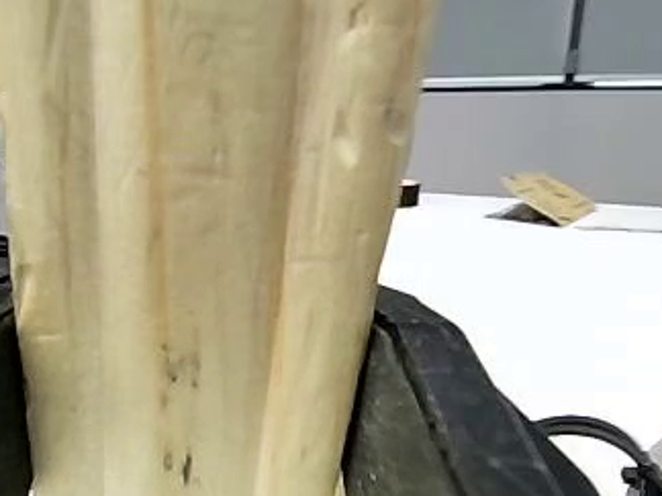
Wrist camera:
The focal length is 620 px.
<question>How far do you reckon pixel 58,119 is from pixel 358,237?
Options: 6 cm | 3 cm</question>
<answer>3 cm</answer>
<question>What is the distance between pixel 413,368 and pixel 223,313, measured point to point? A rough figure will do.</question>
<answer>2 cm</answer>
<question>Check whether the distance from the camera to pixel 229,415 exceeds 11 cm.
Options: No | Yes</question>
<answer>No</answer>
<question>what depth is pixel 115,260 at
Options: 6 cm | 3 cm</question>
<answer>6 cm</answer>
